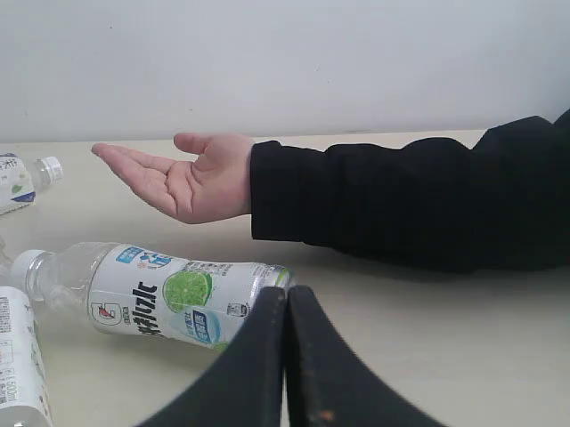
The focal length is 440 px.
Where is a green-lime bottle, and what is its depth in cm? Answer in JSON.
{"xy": [156, 294], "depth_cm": 30.4}
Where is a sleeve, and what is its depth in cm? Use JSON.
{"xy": [401, 205], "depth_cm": 34.4}
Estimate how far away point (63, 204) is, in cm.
52.0
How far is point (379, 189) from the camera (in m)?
0.34
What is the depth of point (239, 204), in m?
0.35
